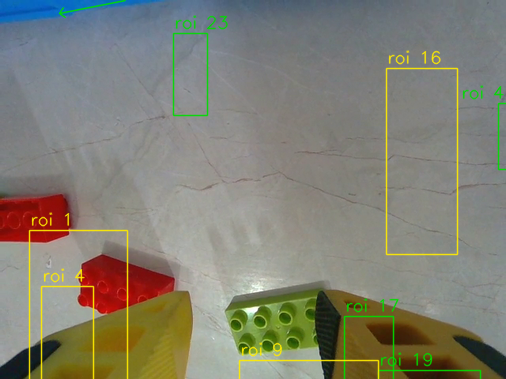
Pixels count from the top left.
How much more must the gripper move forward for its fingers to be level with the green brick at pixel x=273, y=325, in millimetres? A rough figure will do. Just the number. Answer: 64
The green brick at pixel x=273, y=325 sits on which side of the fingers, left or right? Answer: right
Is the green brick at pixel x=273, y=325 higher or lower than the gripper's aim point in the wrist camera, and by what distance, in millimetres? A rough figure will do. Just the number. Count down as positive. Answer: 83
